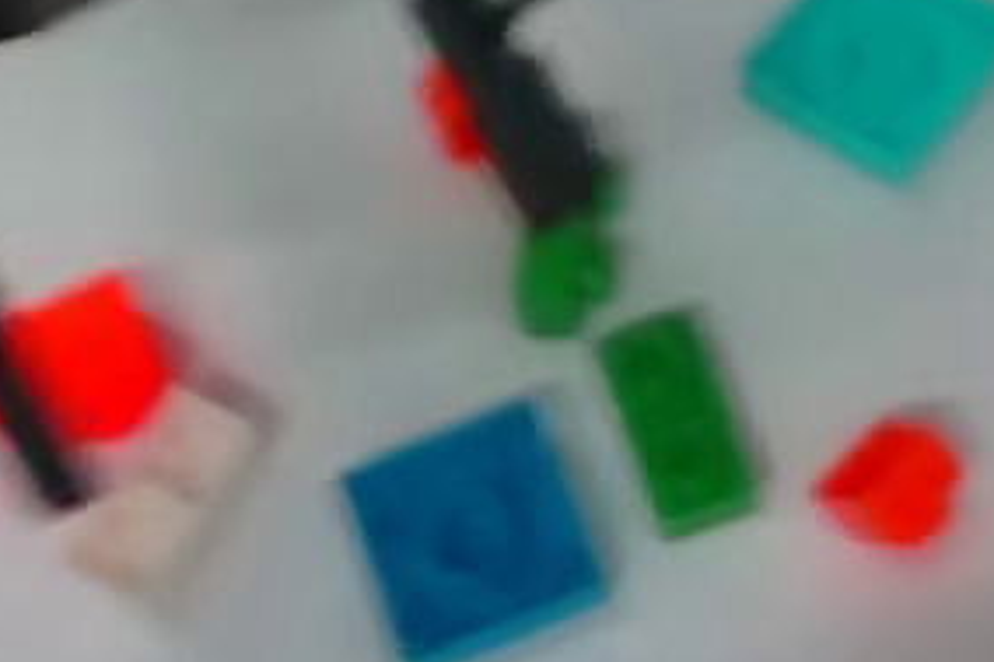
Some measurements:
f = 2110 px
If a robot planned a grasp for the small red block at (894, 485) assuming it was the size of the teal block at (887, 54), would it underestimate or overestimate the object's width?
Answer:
Overestimate.
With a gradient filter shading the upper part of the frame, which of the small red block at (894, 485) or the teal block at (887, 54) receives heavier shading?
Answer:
The teal block.
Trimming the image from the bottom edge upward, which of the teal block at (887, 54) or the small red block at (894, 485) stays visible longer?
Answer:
The teal block.
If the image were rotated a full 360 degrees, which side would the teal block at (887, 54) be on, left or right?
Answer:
Right.
